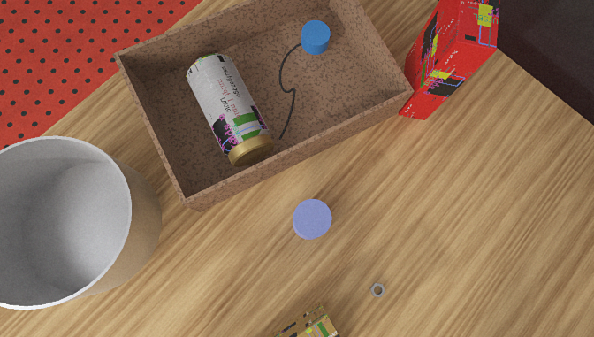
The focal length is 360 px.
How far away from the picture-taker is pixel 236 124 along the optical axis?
1.403 ft

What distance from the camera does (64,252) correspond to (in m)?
0.452

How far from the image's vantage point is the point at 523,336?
17.33 inches

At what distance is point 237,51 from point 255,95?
7.3cm

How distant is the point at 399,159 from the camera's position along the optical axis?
0.490 m

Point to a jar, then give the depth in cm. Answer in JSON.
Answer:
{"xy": [230, 109], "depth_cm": 43.2}

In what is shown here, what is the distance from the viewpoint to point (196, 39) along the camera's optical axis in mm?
471

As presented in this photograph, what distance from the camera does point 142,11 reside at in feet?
4.339

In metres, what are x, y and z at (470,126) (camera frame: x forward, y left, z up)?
(0.502, -0.250, 0.060)

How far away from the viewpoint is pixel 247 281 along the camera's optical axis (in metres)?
0.451

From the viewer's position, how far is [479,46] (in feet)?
1.061

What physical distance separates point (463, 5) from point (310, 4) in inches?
9.58

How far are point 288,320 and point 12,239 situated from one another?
33.6 cm

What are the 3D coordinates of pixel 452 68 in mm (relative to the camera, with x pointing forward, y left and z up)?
(366, -162, 104)

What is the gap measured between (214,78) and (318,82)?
0.486 ft

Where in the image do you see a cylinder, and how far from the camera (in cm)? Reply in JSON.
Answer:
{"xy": [311, 218], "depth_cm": 40.3}
